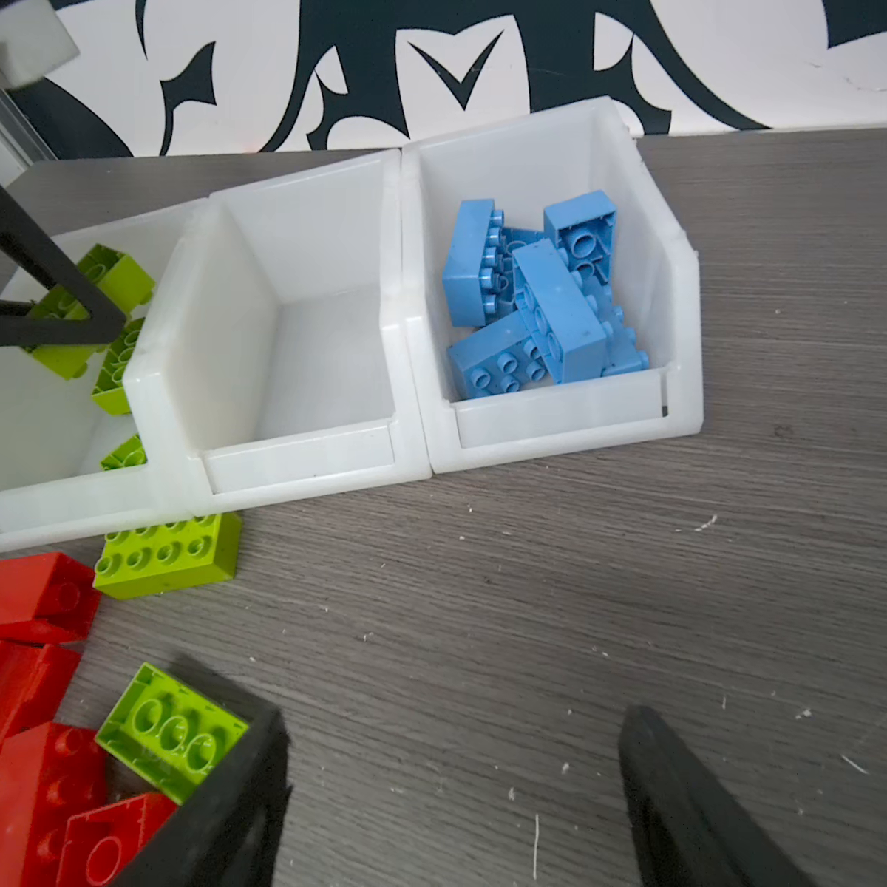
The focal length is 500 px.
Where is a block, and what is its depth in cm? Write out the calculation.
Location: (157, 559)
Endpoints: (95, 569), (238, 545)
Apparent size = √((238 − 95)² + (569 − 545)²) = 145 px
Physical size ≈ 6.8 cm
Distance from the camera = focal length × physical size ÷ apparent size = 500 × 6.8 ÷ 145 = 23.4 cm
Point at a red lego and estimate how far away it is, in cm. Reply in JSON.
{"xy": [38, 602], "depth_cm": 22.8}
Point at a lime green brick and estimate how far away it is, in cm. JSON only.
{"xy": [166, 731], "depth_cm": 20.5}
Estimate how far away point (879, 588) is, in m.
0.195
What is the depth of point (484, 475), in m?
0.254
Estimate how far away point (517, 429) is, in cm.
21.9
